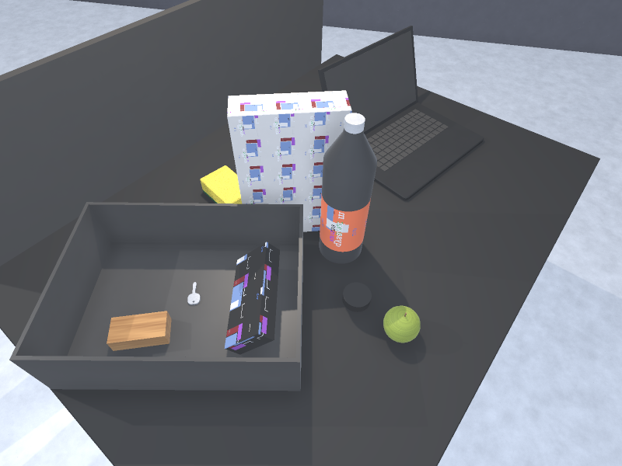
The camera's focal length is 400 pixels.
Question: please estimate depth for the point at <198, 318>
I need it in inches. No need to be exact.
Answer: About 29 inches.

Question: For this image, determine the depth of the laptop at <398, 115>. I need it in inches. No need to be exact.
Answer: The camera is 44 inches from the laptop at <398, 115>.

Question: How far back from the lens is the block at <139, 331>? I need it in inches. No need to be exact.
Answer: Roughly 27 inches.

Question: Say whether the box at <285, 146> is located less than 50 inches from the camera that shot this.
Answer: yes

